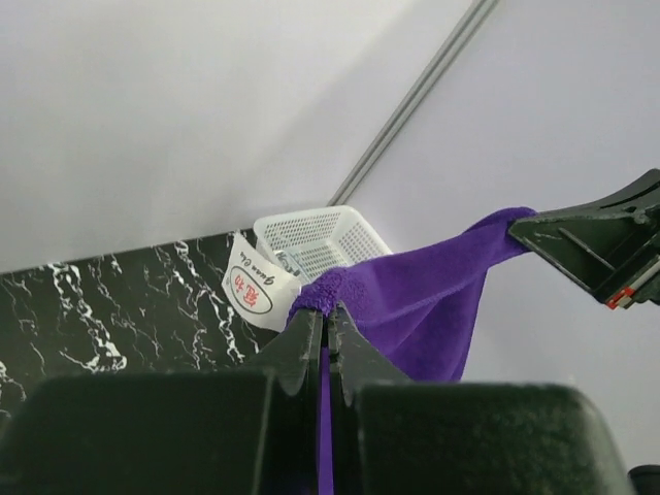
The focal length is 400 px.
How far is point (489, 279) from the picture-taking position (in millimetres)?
872

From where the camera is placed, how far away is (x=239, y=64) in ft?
1.83

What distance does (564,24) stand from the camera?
2.281 ft

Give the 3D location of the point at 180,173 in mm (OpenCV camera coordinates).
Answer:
(-252, -130, 670)

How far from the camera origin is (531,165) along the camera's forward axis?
0.78 metres

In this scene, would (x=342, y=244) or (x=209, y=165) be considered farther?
(x=342, y=244)

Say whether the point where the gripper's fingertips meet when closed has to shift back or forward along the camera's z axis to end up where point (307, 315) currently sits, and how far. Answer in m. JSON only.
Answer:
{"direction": "back", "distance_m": 0.035}

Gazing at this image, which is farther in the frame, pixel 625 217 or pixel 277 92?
pixel 277 92

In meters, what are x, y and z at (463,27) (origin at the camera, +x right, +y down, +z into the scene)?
(0.260, -0.440, 0.783)

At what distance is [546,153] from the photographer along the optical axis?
0.76 metres

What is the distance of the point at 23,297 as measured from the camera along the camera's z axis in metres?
0.61

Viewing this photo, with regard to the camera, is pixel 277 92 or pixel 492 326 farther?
pixel 492 326

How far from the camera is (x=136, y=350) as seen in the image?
2.116 ft

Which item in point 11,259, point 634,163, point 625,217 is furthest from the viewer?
point 634,163

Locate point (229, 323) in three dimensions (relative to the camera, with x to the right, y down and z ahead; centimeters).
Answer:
(-19.5, 13.7, 76.7)

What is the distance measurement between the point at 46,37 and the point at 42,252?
1.185ft

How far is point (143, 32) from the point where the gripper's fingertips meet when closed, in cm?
44.9

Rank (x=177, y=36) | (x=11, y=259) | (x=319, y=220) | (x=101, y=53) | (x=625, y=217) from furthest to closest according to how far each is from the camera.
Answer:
1. (x=319, y=220)
2. (x=11, y=259)
3. (x=177, y=36)
4. (x=101, y=53)
5. (x=625, y=217)

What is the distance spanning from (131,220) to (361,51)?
1.614 ft

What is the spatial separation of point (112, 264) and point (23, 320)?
0.539 feet

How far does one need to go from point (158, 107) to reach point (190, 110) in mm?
48

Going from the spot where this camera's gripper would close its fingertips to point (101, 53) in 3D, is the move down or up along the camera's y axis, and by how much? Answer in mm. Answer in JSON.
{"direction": "up", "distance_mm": 238}

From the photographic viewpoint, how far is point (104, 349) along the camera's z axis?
0.62 metres

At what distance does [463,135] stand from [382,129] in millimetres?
191

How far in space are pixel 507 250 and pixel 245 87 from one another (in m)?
0.47

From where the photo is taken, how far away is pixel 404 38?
72.4 cm

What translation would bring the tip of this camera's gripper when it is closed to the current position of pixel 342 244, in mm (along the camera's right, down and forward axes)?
(32, -36, 929)
